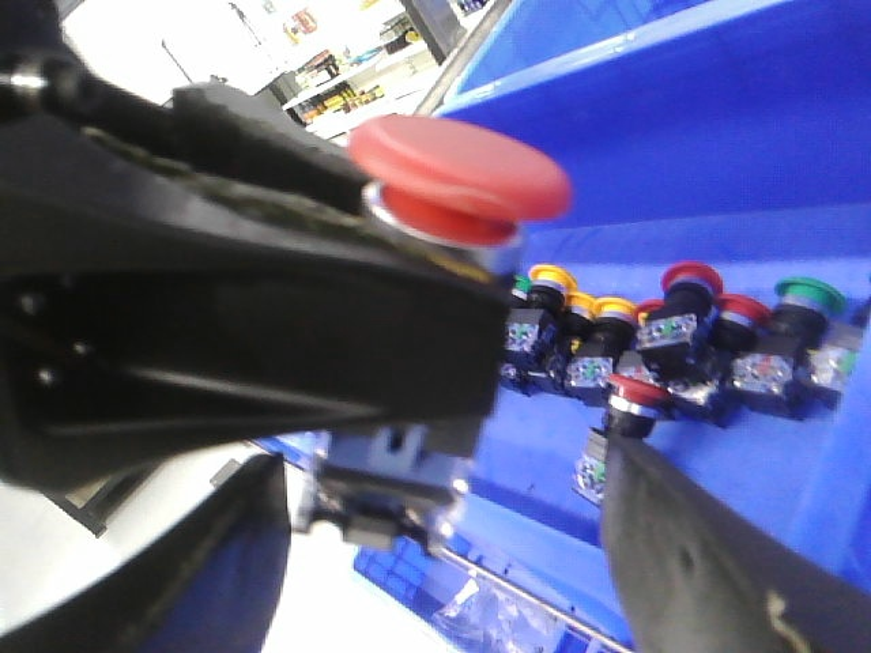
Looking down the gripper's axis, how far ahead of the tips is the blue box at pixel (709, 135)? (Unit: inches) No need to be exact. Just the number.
15
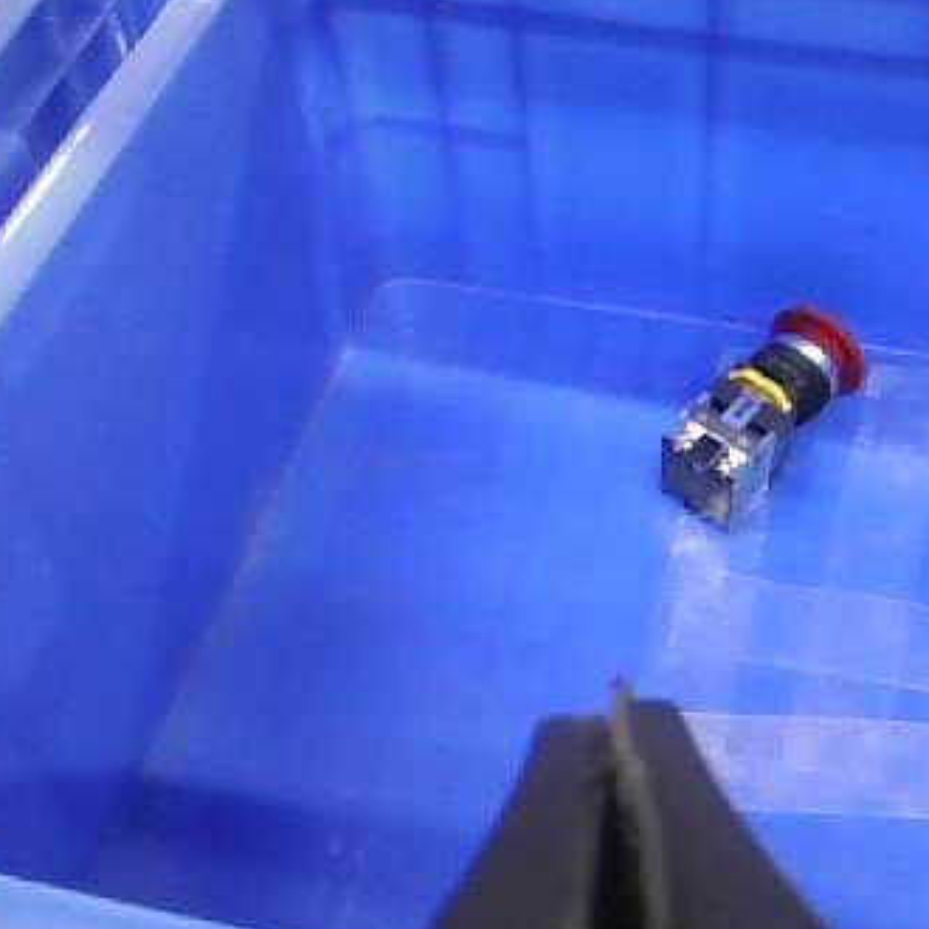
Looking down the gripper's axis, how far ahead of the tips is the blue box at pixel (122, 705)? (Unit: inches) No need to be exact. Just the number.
10
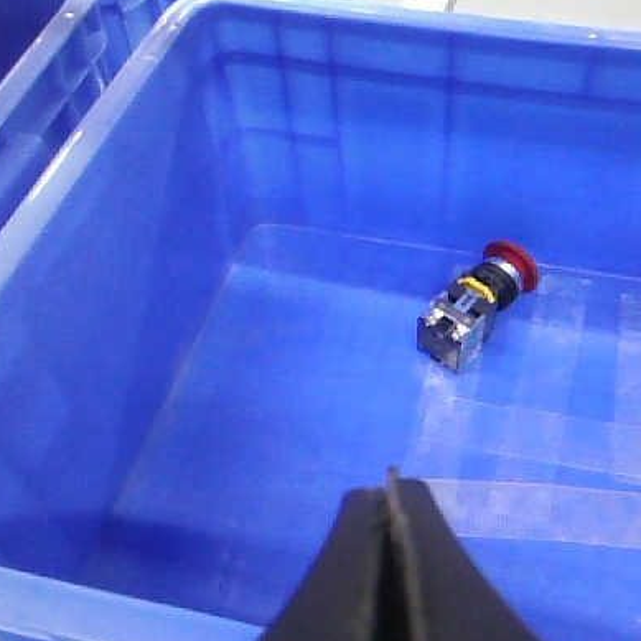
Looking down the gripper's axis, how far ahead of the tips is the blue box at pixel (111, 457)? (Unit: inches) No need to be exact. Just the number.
10
